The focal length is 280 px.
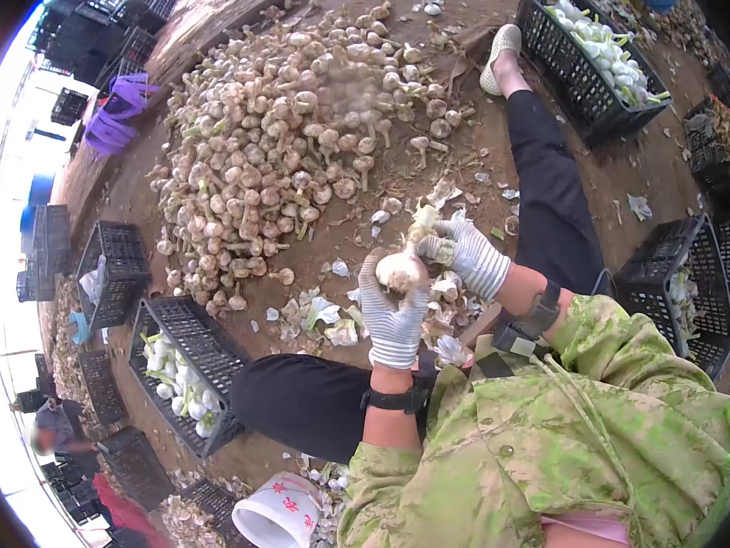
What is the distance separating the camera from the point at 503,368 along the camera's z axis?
0.331 meters

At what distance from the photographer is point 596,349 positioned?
222 millimetres

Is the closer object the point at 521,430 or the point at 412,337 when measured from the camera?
the point at 521,430

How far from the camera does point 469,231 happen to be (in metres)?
0.313

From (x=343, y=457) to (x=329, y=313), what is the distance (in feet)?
1.274

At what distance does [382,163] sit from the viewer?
2.248 feet

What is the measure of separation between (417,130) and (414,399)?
0.624 m

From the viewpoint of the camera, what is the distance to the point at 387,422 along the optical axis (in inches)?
12.55

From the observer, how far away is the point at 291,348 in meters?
0.750

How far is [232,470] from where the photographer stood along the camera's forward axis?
2.686 feet

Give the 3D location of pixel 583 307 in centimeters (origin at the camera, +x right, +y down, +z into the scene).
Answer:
(24.9, 3.7, 24.7)

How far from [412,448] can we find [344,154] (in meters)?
0.677

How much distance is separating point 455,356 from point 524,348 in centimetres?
32.8

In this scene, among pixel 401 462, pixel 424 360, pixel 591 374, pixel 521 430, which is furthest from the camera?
pixel 424 360

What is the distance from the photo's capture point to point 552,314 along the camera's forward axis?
261 mm

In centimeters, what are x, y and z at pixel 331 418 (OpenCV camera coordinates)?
(-4.8, 20.7, 36.4)

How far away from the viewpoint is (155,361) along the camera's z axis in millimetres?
662

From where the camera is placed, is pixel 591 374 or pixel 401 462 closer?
pixel 591 374

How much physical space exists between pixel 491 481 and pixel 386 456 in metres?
0.186

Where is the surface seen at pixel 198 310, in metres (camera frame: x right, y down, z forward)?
(-0.554, 0.119, 0.806)

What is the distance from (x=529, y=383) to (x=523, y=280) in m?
0.116

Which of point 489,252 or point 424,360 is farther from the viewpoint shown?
point 424,360

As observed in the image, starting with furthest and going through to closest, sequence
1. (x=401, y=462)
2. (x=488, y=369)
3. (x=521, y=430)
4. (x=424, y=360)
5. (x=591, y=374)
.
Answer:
(x=424, y=360) → (x=488, y=369) → (x=401, y=462) → (x=591, y=374) → (x=521, y=430)
